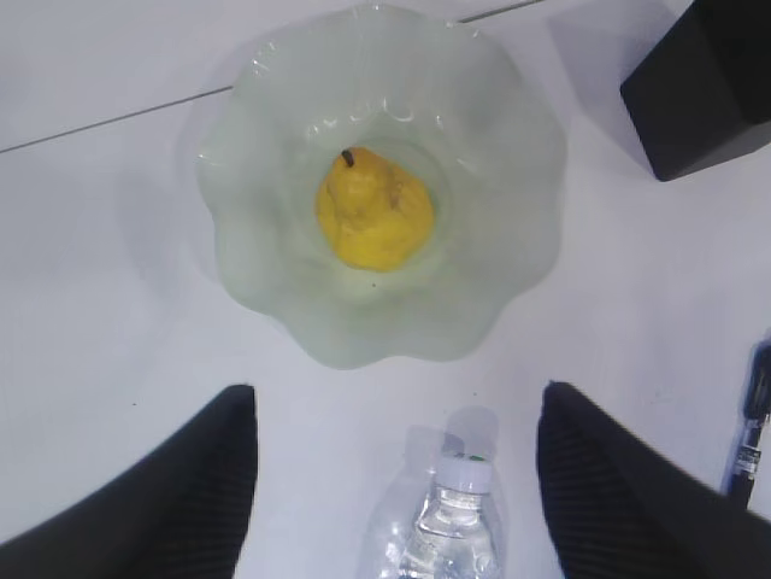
Which of the two, the bottle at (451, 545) or the yellow pear, is closer to the gripper's fingertips right now?
=> The yellow pear.
From the pale green plate at (407, 85), is the gripper toward the left or right edge of the image?
=> Left.
Which vertical direction in the image takes the gripper away from the pale green plate at (407, 85), down or up?
=> Down.
